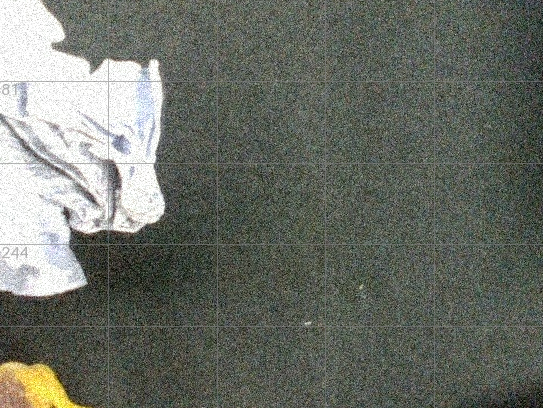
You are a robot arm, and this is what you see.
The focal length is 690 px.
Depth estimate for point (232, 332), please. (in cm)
about 22.9 centimeters
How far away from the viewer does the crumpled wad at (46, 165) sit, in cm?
about 19.6 centimeters
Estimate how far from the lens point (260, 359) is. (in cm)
about 22.9 centimeters
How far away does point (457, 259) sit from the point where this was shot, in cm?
about 22.9 centimeters
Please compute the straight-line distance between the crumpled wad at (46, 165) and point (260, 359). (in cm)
about 9.2 centimeters
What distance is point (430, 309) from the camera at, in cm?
about 22.9 centimeters
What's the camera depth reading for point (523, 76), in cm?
about 22.9 centimeters
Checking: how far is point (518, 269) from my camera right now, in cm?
about 22.9 centimeters
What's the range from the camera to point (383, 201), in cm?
about 22.9 centimeters
